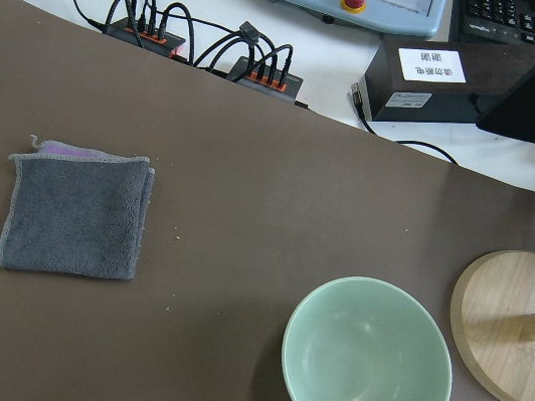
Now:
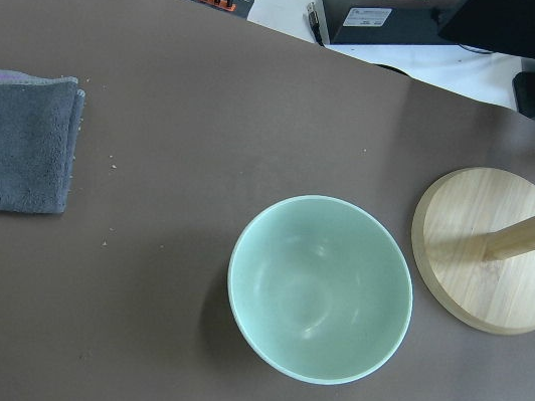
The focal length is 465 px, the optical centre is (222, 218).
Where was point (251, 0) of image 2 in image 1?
[301, 80]
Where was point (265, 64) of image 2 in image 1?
[316, 147]
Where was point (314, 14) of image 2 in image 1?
[358, 93]
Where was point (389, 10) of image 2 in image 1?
[429, 94]
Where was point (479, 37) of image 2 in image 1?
[518, 131]
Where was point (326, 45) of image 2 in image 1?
[369, 123]
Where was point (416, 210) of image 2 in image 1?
[455, 289]
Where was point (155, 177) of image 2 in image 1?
[214, 249]
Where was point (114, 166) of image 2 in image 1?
[177, 237]
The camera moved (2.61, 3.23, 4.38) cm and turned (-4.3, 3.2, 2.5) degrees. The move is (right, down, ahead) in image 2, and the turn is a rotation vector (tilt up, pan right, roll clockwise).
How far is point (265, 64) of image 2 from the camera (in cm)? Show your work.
In image 1: (316, 147)
Lens distortion: small
With the camera's turn undone = (316, 147) rotated by (4.3, -3.2, -2.5) degrees = (286, 108)
Parallax in y = 108 - 64 = 44 px
Pixels from centre = 108 - 218 = -110 px
Depth = (focal length * move down - pixels from centre * move ahead) / parallax = (465 * 3.23 - (-110) * 4.38) / 44 = (1501.95 - (-481.8)) / 44 = 1983.75 / 44 = 45.1 cm
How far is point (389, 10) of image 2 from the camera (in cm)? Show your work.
In image 1: (429, 94)
Lens distortion: small
With the camera's turn undone = (429, 94) rotated by (4.3, -3.2, -2.5) degrees = (397, 51)
Parallax in y = 51 - 10 = 41 px
Pixels from centre = 51 - 218 = -167 px
Depth = (focal length * move down - pixels from centre * move ahead) / parallax = (465 * 3.23 - (-167) * 4.38) / 41 = (1501.95 - (-731.46)) / 41 = 2233.41 / 41 = 54.5 cm
